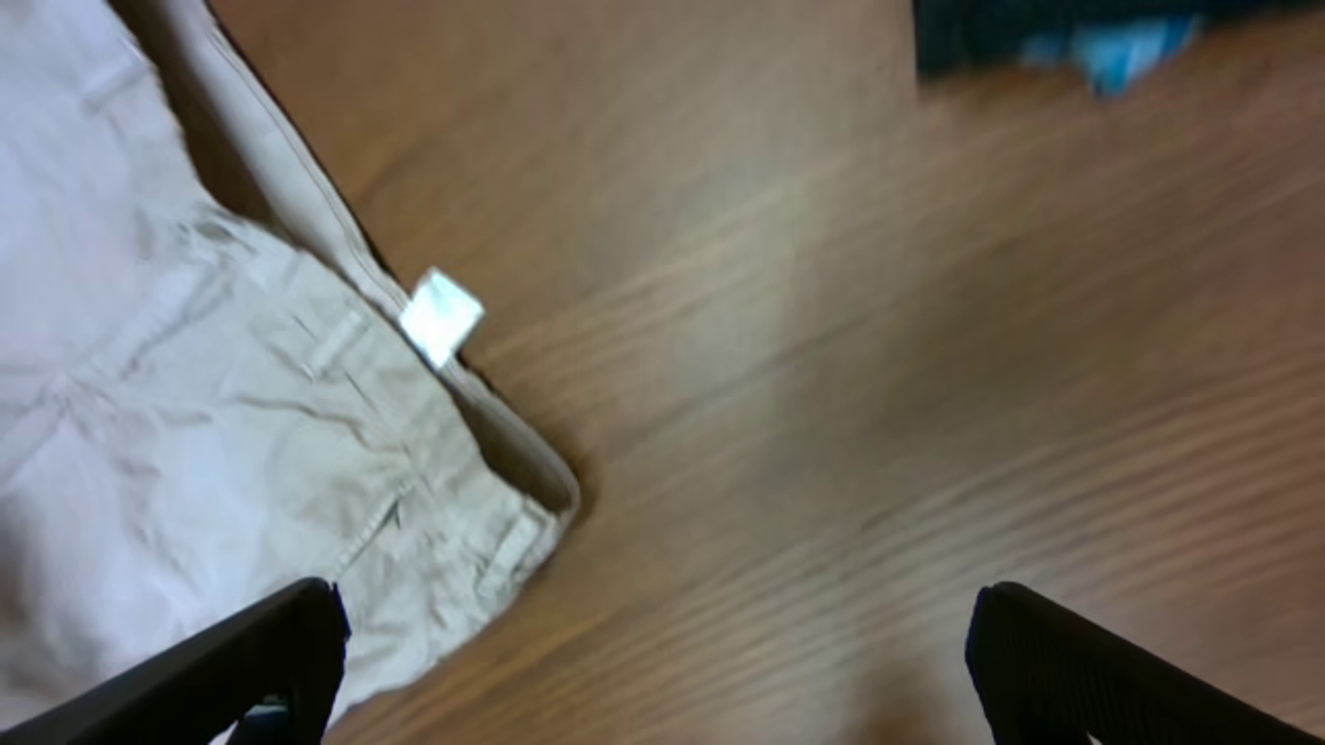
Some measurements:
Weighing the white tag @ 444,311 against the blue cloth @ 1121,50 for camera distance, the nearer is the blue cloth.
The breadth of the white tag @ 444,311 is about 1.5 inches.
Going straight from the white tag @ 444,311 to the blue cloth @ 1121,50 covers 13.0 inches.
